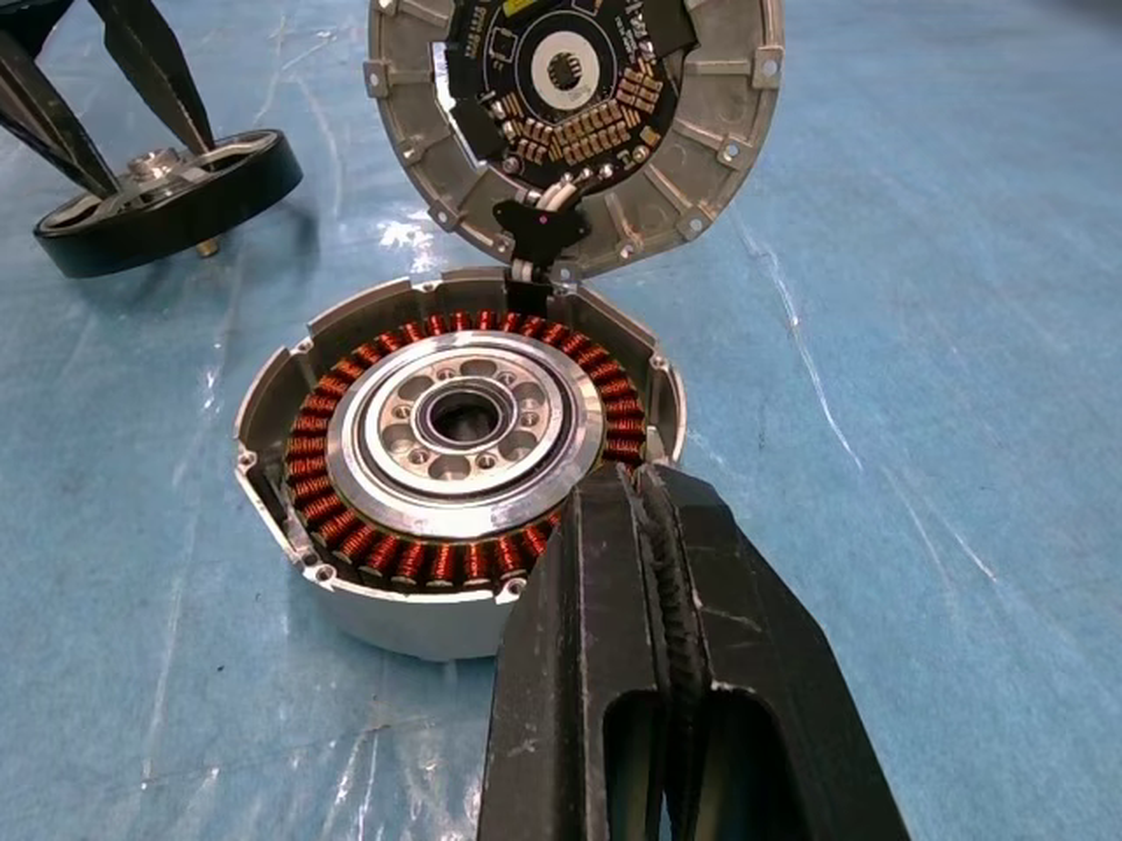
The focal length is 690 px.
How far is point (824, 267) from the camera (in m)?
0.226
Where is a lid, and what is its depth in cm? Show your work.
Location: (579, 135)
Endpoints: (391, 140), (761, 140)
Span in the image = 761 - 391 = 370 px
True span: about 8.7 cm
Depth = focal length * true span / span in the image = 690 * 8.7 / 370 = 16.2 cm
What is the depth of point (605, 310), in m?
0.167
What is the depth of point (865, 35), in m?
0.353
